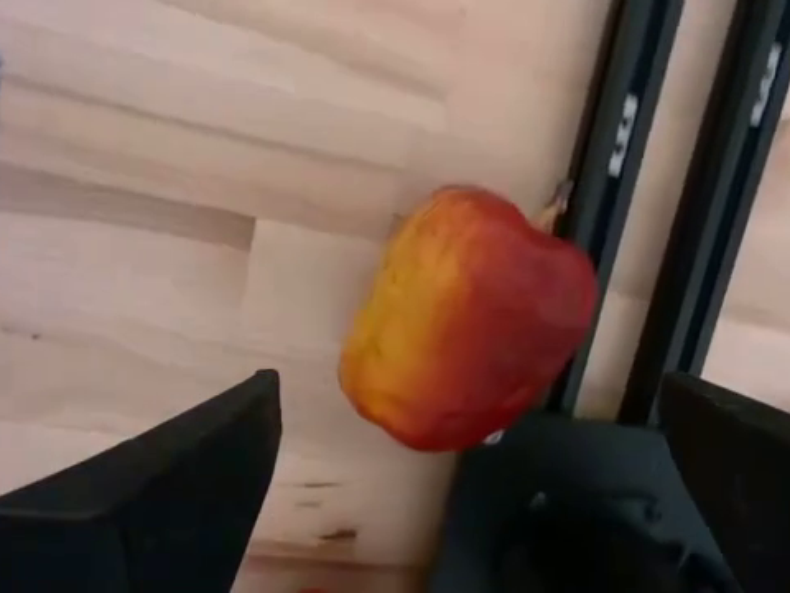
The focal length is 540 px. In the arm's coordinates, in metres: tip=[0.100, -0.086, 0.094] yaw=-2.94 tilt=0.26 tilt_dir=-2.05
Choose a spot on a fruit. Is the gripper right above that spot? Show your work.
Fruit: at (471, 326)
Going straight down, the gripper lands at: (444, 341)
Error right in the image ≈ 0.008 m
Error up in the image ≈ 0.004 m
Image right, in the arm's axes = (cos(yaw), sin(yaw)) = (cos(-2.94), sin(-2.94)) = (-0.980, -0.200)
Image up, in the arm's axes = (-sin(yaw), cos(yaw)) = (0.200, -0.980)
Move = error right * image right + error up * image up = 0.008 * (-0.980, -0.200) + 0.004 * (0.200, -0.980) = (-0.007, -0.006) m
Goal = tip + move = (0.100, -0.086) + (-0.007, -0.006) = (0.093, -0.092) m
Length of the move = sqrt((-0.007)^2 + (-0.006)^2) = 0.009 m
Lined up (within 0.02 m)? 0.009 < 0.02, so yes
